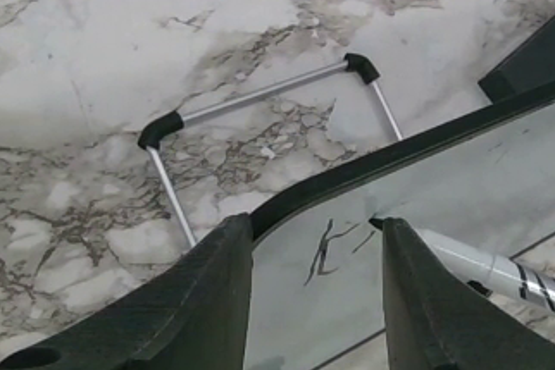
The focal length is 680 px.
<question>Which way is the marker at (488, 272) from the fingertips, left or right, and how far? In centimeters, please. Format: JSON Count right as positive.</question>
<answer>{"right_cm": 4.5}</answer>
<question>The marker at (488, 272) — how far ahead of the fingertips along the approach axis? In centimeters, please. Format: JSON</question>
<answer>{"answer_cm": 1.1}</answer>
